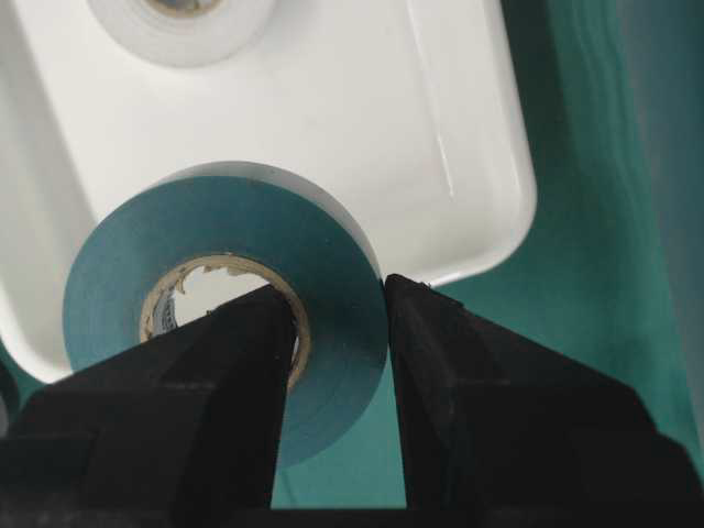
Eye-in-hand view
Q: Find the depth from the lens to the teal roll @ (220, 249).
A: 139 mm.
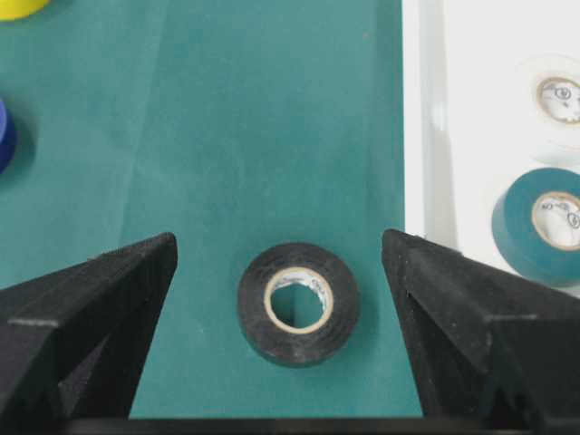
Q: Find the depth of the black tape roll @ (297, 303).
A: 324 mm.
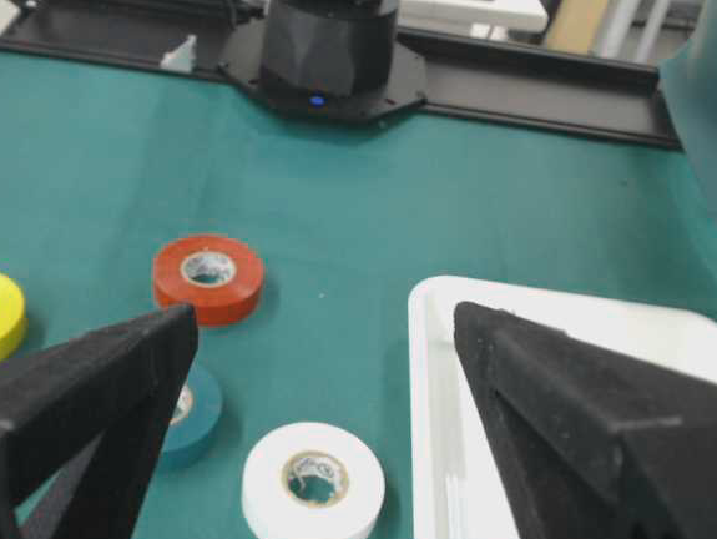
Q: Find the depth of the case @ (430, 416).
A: 430 mm.
